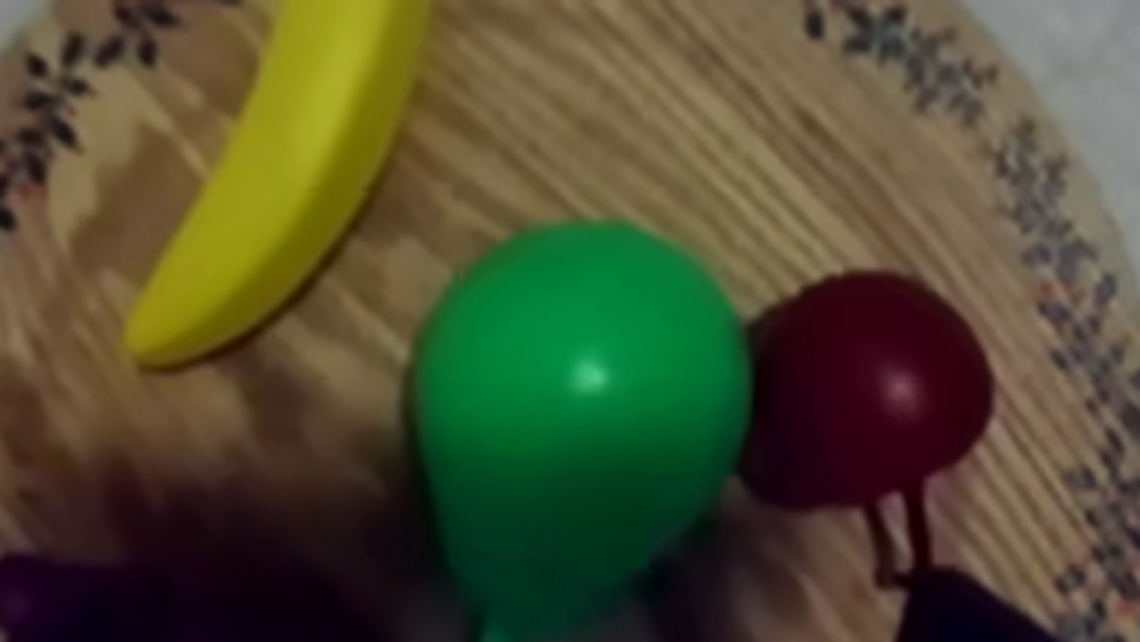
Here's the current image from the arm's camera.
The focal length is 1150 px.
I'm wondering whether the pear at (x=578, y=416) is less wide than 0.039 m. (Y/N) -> N
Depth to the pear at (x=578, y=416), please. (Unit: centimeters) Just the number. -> 20.3
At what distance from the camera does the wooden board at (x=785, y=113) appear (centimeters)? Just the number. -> 26.7
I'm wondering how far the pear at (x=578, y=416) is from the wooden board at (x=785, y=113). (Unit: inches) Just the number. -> 4.3
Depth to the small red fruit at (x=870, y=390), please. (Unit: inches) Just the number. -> 8.4
